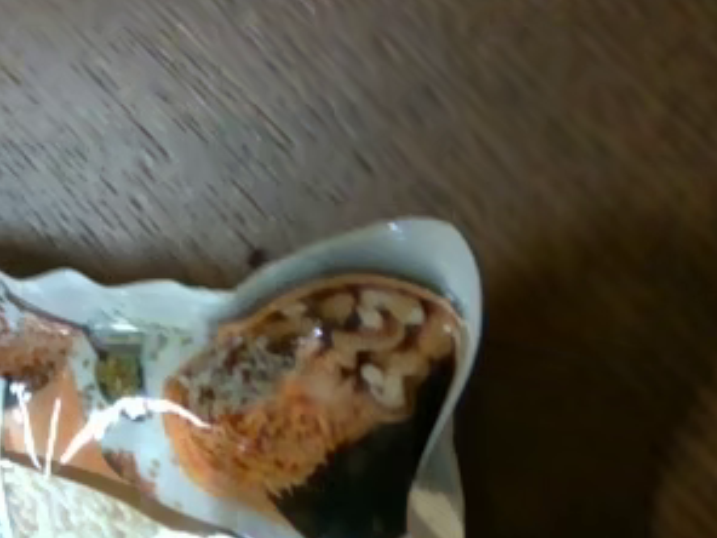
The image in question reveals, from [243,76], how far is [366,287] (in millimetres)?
42

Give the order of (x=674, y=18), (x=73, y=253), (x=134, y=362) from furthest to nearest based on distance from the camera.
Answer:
1. (x=73, y=253)
2. (x=134, y=362)
3. (x=674, y=18)

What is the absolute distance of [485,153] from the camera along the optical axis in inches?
3.62

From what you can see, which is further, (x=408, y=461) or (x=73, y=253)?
(x=73, y=253)

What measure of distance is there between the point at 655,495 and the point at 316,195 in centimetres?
5.5

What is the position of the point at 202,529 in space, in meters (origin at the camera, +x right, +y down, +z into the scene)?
(-0.019, 0.032, 0.095)

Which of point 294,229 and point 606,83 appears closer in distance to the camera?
point 606,83

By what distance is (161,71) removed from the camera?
0.119 meters

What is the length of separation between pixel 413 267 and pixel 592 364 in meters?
0.023

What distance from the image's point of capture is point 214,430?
92mm

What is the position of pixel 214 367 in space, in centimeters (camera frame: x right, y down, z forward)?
(-1.7, 1.2, 9.3)

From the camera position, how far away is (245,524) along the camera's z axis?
9.1 cm

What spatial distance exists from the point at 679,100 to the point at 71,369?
8.2 centimetres

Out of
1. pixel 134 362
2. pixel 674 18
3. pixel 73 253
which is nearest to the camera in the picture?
pixel 674 18

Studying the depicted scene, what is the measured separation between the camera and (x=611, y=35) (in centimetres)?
8.3

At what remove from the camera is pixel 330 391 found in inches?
3.31

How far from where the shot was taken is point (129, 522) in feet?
0.333

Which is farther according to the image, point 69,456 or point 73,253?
point 73,253

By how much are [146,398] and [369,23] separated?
0.054 metres

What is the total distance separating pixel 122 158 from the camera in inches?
4.94

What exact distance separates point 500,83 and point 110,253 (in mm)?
72

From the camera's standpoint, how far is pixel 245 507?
0.298 ft

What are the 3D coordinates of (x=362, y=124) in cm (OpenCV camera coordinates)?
(0.0, -1.8, 10.1)
